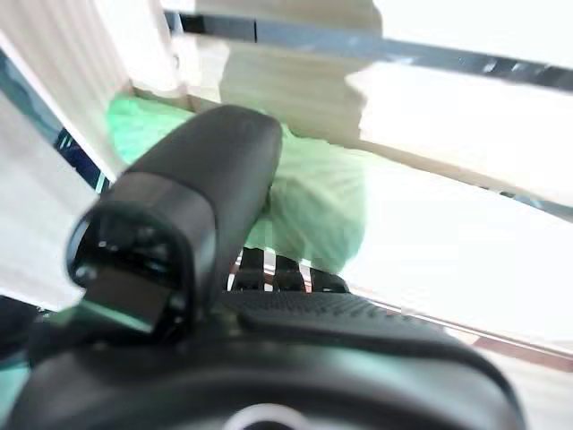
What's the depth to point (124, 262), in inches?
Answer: 2.1
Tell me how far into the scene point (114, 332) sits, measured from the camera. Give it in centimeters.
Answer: 4.9
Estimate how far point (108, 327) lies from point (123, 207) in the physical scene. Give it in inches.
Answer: 0.9
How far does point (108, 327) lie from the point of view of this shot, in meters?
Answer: 0.049
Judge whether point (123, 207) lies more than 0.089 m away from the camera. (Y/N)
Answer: N
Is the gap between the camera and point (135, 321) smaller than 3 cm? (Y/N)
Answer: N
